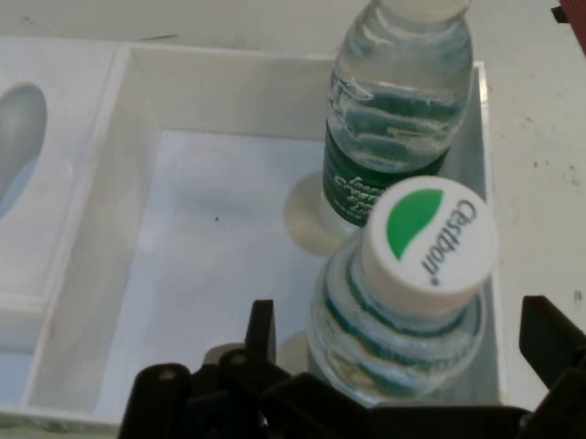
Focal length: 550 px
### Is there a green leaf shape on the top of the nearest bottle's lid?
Yes, there is a green leaf shape on top of that lid.

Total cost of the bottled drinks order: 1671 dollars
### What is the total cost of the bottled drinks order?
The bottled drinks order costs 1671 dollars in total.

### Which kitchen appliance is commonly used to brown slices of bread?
A toaster

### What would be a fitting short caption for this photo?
Two water bottles in a white tray

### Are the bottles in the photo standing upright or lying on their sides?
The bottles are standing upright.

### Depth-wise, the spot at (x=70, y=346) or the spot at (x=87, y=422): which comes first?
The spot at (x=87, y=422)

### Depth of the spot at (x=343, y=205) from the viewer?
29.2 centimeters

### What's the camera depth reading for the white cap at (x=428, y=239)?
13.5 centimeters

